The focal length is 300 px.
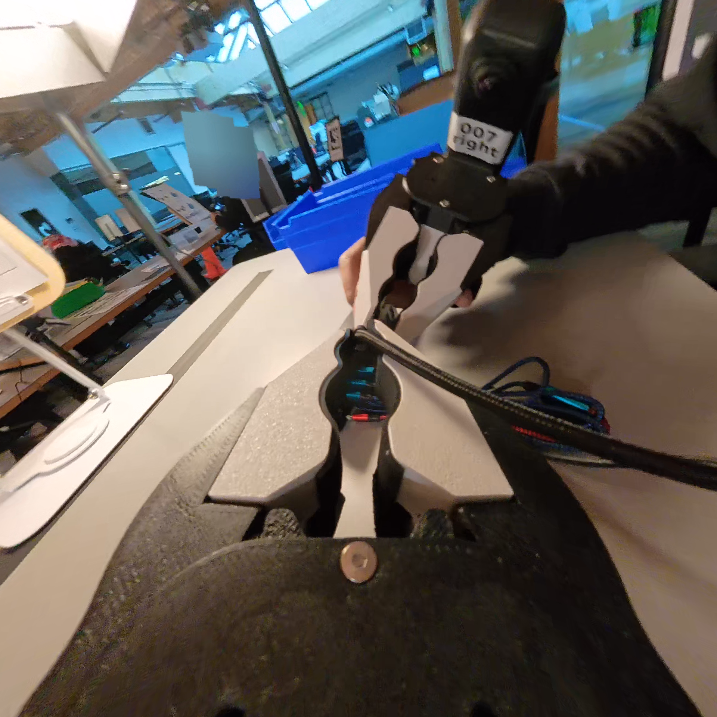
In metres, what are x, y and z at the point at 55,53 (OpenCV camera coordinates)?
(-0.496, -0.498, 0.492)

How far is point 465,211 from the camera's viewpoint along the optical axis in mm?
201

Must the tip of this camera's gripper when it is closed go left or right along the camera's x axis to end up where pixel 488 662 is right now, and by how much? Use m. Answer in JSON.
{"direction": "right", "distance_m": 0.017}

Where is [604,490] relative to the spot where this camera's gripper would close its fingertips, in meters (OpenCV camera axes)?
(0.131, 0.086, 0.007)

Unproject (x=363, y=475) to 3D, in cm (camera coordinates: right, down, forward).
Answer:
(0.4, 8.4, 21.4)

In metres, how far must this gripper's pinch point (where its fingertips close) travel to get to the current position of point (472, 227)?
0.117

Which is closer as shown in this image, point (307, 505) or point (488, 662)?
point (488, 662)

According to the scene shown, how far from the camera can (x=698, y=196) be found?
0.277m

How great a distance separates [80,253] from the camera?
3.099 meters

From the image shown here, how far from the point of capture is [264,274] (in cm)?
66.7

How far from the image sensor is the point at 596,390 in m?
0.204

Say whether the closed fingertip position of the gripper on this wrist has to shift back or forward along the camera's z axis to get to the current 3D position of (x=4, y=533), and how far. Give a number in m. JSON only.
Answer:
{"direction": "forward", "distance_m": 0.140}

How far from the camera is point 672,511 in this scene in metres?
0.144

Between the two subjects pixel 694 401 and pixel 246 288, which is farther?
pixel 246 288

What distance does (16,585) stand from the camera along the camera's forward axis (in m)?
0.244

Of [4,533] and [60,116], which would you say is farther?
[60,116]

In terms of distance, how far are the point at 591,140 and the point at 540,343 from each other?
21.8cm

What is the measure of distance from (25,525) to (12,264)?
30.8 centimetres

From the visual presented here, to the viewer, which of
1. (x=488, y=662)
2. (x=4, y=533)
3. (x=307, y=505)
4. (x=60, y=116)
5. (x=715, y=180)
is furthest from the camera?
(x=60, y=116)

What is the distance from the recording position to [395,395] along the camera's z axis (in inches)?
3.70

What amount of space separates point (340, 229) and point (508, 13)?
377mm

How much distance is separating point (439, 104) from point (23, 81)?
779mm

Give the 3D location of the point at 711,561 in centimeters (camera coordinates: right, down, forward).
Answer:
(15.0, 8.7, 12.8)

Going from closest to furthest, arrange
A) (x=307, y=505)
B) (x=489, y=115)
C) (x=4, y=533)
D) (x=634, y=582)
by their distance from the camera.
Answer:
1. (x=307, y=505)
2. (x=634, y=582)
3. (x=489, y=115)
4. (x=4, y=533)

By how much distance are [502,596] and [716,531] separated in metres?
0.168

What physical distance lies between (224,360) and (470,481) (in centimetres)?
41.5

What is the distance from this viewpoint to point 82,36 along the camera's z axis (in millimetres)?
507
